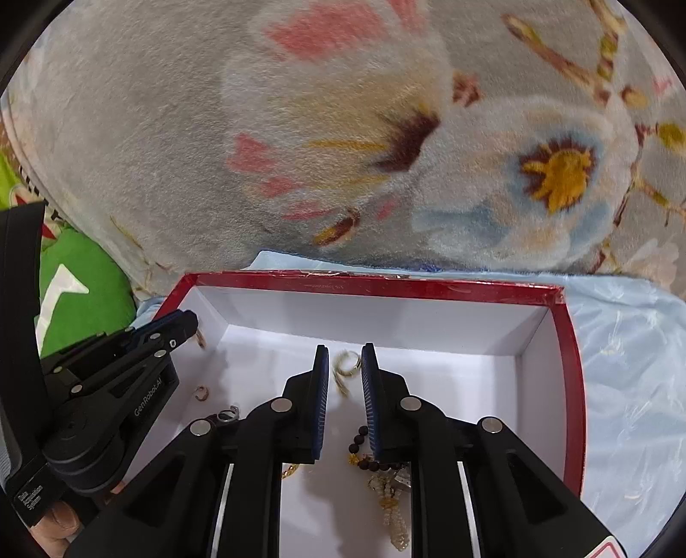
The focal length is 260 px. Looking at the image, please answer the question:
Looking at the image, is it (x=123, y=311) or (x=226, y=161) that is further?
(x=123, y=311)

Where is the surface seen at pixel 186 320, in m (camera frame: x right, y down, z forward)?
(-0.108, 0.022, 0.159)

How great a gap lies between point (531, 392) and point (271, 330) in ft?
0.819

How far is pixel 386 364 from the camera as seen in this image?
0.221 m

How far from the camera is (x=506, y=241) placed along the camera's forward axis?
0.661 feet

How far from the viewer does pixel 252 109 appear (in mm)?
144

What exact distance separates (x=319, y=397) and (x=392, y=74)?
0.168 m

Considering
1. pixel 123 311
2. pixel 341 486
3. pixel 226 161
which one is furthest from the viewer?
pixel 123 311

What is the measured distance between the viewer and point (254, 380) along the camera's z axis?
24.1 centimetres

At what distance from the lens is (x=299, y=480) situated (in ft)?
0.550

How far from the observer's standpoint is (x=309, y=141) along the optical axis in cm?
16.3

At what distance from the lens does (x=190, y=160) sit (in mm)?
184

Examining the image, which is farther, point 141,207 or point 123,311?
point 123,311

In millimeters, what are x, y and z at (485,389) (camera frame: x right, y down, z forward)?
(113, 80, 180)

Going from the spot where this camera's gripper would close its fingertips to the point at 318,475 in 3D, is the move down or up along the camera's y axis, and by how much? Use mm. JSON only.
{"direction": "down", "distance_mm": 108}

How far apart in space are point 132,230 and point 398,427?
14.50 inches

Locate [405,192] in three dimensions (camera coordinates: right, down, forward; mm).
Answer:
(46, -73, 190)

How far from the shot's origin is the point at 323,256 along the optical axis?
26.3 cm

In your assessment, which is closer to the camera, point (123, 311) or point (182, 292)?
point (182, 292)

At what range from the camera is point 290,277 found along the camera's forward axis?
193 mm

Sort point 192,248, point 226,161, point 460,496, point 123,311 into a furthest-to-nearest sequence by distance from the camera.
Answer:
point 123,311 > point 192,248 > point 226,161 > point 460,496

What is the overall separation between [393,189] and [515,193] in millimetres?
96

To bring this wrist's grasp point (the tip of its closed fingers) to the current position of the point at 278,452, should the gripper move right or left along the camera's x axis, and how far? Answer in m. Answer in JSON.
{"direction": "left", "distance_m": 0.019}

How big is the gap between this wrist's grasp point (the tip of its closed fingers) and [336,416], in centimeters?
9.8

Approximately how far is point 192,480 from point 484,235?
24.6 cm

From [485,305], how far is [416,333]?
2.47 inches

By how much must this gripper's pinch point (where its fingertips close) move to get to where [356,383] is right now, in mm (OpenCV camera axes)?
(9, 44, 86)
